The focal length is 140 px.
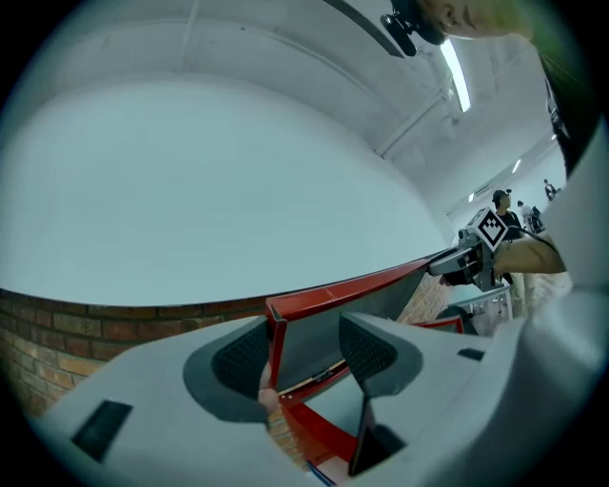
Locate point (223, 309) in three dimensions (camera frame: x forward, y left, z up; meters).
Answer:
(0.336, 0.220, -0.179)

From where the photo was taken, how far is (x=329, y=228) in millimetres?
464

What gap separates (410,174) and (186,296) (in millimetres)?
3749

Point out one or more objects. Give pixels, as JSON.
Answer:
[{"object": "lid", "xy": [352, 284]}]

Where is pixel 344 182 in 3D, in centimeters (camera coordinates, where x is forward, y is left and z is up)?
(68.1, -20.3, 31.2)

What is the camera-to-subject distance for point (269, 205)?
382 mm

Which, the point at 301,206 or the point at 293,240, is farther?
the point at 301,206

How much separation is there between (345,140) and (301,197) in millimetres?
1091

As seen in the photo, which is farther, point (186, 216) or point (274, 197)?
point (274, 197)

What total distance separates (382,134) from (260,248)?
2.364 m

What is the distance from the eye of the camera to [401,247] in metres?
0.710

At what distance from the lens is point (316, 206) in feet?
1.570

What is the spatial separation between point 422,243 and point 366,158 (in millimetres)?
904

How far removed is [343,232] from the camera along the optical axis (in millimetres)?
490

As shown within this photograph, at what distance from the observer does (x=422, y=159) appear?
2.170 meters

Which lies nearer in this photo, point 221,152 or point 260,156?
point 221,152

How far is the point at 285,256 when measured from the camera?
342mm

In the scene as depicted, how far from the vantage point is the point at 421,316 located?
81.3cm
